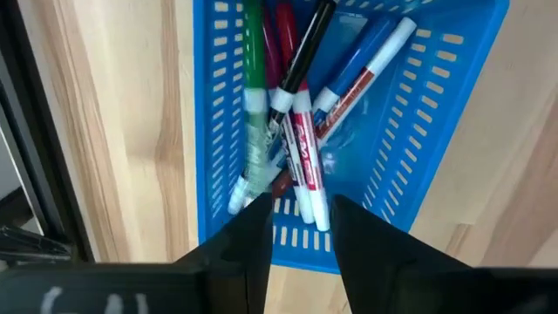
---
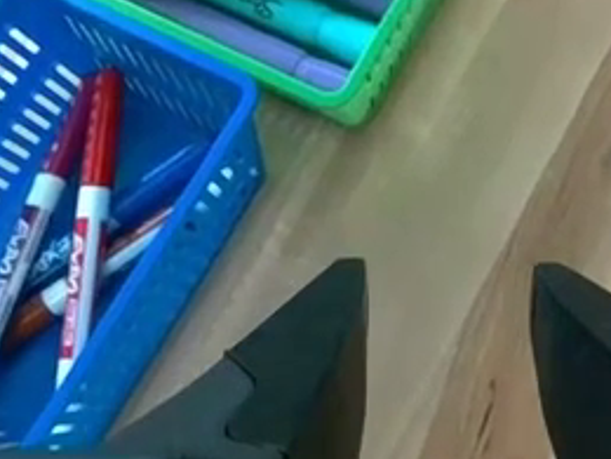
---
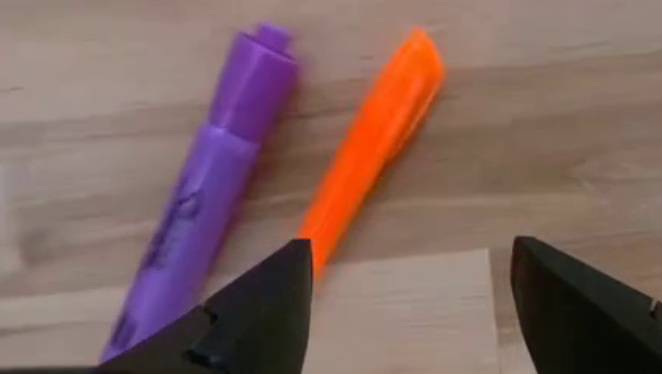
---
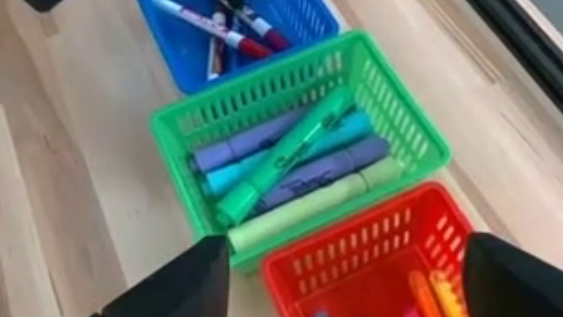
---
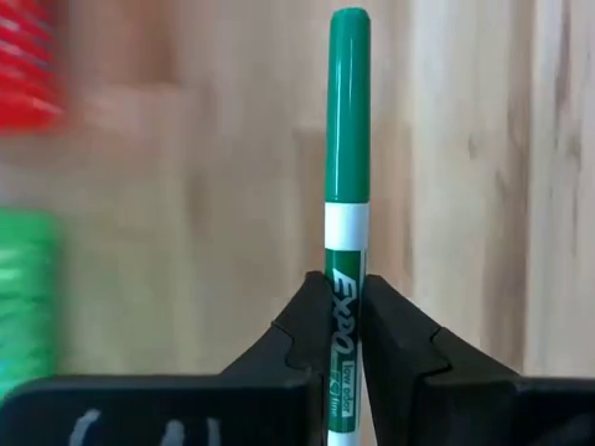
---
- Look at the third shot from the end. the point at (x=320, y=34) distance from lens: 140 mm
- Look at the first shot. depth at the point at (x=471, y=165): 187 mm
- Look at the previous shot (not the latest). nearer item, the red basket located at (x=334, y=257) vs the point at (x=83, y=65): the red basket located at (x=334, y=257)
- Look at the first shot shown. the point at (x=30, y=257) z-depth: 224 mm
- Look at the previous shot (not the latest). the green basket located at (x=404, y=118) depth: 372 mm
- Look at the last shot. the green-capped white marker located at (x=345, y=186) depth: 89 mm
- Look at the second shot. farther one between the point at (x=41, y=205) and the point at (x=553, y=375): the point at (x=41, y=205)
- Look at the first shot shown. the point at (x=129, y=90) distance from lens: 186 mm
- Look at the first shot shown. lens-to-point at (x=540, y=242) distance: 210 mm
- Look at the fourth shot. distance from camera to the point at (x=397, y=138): 387 mm
